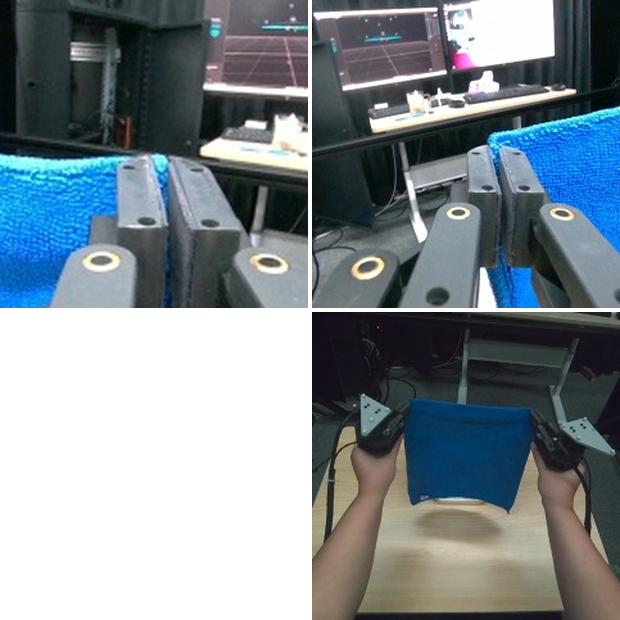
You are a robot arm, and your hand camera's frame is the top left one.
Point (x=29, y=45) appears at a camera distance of 155 cm.
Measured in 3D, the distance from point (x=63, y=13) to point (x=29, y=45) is 18 cm.
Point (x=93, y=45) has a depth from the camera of 199 cm.
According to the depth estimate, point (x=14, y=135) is 127 cm from the camera.
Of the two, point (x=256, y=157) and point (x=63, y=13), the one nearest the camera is point (x=256, y=157).
